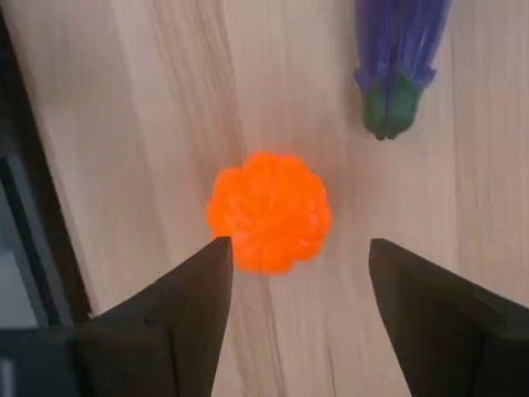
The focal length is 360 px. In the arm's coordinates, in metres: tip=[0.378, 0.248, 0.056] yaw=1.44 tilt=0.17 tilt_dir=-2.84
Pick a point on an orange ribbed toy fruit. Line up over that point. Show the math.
Orange ribbed toy fruit: at (269, 210)
Spot straight below the gripper: (305, 230)
Offset right in the image ~ -0.013 m
Offset up in the image ~ 0.008 m
Image right, in the arm's axes = (cos(yaw), sin(yaw)) = (cos(1.44), sin(1.44)) = (0.130, 0.991)
Image up, in the arm's axes = (-sin(yaw), cos(yaw)) = (-0.991, 0.130)
Move = offset right * image right + offset up * image up = -0.013 * (0.130, 0.991) + 0.008 * (-0.991, 0.130) = (-0.010, -0.012) m
New position = tip + move = (0.378, 0.248) + (-0.010, -0.012) = (0.368, 0.236) m
Length of the move = sqrt((-0.010)**2 + (-0.012)**2) = 0.016 m
Already lined up (within 0.02 m)? 0.016 < 0.02, so yes
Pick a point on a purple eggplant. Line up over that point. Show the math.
Purple eggplant: at (400, 55)
Spot straight below the gripper: (305, 230)
Offset right in the image ~ 0.033 m
Offset up in the image ~ 0.064 m
Image right, in the arm's axes = (cos(yaw), sin(yaw)) = (cos(1.44), sin(1.44)) = (0.130, 0.991)
Image up, in the arm's axes = (-sin(yaw), cos(yaw)) = (-0.991, 0.130)
Move = offset right * image right + offset up * image up = 0.033 * (0.130, 0.991) + 0.064 * (-0.991, 0.130) = (-0.059, 0.041) m
New position = tip + move = (0.378, 0.248) + (-0.059, 0.041) = (0.319, 0.289) m
Length of the move = sqrt((-0.059)**2 + 0.041**2) = 0.072 m
Already lined up (within 0.02 m)? 0.072 >= 0.02, so no
